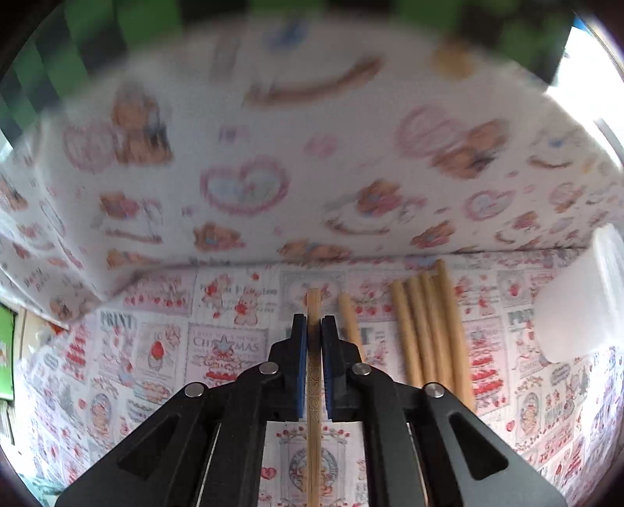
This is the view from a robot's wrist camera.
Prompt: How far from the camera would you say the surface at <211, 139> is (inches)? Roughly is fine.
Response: 3 in

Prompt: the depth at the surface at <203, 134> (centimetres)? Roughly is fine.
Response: 7 cm

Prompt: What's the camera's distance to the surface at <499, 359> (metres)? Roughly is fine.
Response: 0.13 m

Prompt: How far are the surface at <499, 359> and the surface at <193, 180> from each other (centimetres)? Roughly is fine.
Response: 22 cm

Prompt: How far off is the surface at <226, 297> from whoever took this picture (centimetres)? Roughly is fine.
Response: 15 cm

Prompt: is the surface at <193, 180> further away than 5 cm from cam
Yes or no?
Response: Yes

